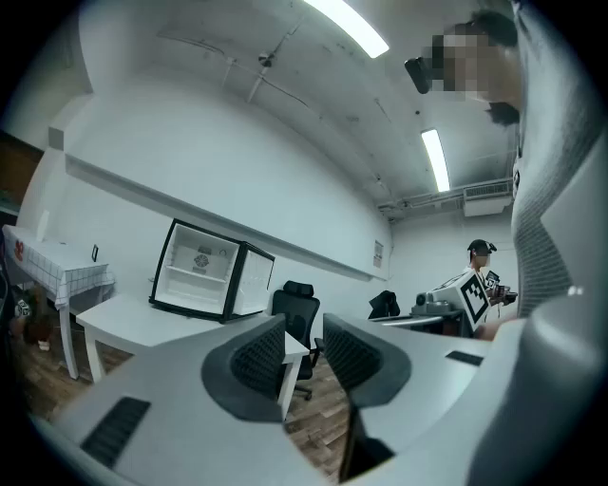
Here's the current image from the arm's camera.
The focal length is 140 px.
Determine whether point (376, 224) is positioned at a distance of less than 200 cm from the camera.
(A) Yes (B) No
B

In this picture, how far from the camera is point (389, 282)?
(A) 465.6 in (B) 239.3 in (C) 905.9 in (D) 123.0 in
D

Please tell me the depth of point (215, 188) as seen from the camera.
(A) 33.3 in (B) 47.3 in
B

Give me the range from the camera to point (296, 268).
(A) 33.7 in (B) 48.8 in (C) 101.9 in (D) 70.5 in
D

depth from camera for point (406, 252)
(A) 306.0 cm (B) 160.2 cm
A

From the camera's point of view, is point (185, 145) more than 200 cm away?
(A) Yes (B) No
B

